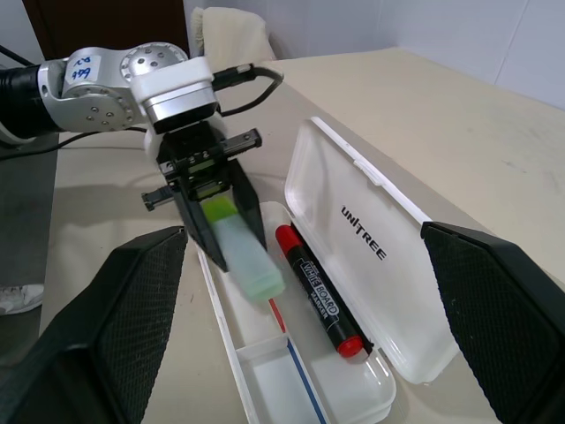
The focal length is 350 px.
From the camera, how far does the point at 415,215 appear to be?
19.6 cm

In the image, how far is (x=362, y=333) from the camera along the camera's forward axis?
23.5cm

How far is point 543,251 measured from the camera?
323mm

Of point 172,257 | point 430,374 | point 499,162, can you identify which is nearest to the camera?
point 172,257

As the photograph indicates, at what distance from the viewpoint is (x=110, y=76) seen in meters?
0.268

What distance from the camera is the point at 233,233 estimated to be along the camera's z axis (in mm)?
246

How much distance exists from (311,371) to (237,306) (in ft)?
0.236

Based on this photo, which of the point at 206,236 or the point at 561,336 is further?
the point at 206,236

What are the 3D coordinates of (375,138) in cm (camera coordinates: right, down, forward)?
(14.2, -10.7, 50.3)

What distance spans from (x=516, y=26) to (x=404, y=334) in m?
0.703

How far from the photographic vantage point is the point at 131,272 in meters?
0.068

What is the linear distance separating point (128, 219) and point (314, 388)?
0.776 feet

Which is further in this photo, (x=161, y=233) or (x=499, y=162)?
(x=499, y=162)

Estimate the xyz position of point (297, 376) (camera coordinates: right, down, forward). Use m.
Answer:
(0.013, 0.105, 0.220)

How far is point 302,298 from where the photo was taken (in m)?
0.268

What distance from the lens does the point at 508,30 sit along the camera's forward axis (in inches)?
25.92

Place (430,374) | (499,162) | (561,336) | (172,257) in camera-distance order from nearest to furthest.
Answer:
(561,336) → (172,257) → (430,374) → (499,162)

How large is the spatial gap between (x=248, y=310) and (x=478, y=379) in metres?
0.199

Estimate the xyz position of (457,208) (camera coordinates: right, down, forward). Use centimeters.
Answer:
(19.5, -0.3, 37.3)

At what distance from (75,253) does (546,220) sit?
466mm

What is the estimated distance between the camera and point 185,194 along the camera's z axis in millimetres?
238

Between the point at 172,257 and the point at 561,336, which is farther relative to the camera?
the point at 172,257

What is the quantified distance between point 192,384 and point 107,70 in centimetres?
24.0
